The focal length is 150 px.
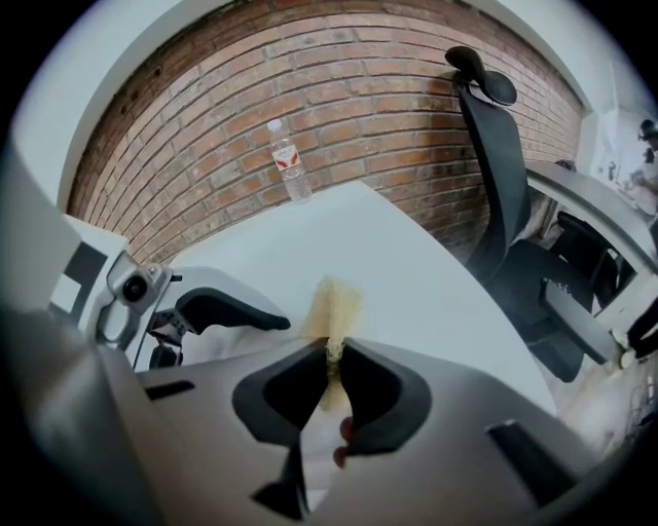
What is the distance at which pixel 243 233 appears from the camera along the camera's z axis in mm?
395

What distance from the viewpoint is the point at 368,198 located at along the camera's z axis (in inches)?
13.15

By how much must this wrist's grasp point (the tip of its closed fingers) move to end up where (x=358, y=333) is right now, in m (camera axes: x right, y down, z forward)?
(0.028, 0.011, 0.026)

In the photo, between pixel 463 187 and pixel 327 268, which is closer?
pixel 327 268

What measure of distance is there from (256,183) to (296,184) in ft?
0.489

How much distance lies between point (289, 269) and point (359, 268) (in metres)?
0.103

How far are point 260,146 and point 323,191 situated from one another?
0.759 feet

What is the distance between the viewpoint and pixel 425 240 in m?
0.191

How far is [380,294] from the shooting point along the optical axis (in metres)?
0.155

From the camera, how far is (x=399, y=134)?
379 mm

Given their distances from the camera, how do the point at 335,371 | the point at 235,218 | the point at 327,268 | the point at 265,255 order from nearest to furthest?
1. the point at 335,371
2. the point at 327,268
3. the point at 265,255
4. the point at 235,218

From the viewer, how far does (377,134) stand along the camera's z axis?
37.8 centimetres

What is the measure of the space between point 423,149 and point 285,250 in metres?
0.549

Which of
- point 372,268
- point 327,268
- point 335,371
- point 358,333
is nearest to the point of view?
point 335,371

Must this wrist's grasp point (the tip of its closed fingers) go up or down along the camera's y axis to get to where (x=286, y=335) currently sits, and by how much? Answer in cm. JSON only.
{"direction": "down", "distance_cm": 2.2}

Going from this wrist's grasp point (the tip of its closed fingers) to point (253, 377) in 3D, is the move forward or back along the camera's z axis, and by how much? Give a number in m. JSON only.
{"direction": "back", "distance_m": 0.057}

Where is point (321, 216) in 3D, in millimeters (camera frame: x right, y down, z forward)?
(-29, -102, 330)

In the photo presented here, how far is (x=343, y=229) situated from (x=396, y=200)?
37.8cm

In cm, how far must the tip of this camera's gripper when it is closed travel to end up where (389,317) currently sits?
6.3

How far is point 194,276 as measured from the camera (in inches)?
4.05

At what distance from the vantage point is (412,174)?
467 mm

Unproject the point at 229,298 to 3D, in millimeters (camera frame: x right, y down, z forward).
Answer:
(-86, 29, 111)

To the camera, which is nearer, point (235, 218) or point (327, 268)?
point (327, 268)

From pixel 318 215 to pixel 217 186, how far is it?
0.369 m

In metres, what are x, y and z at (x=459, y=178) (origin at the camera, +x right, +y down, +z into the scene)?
(0.507, -0.344, 0.484)

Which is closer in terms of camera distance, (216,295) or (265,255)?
(216,295)

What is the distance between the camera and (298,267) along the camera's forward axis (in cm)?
22.2
